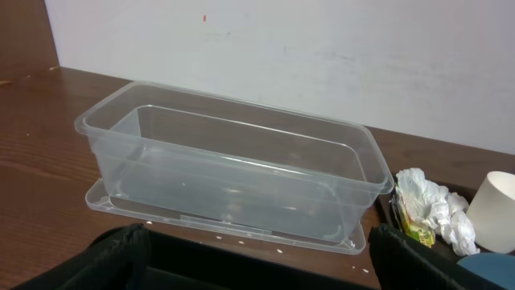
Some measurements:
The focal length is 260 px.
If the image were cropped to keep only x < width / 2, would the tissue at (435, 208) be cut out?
Yes.
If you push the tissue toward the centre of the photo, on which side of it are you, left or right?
Right.
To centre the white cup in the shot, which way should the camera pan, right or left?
Right.
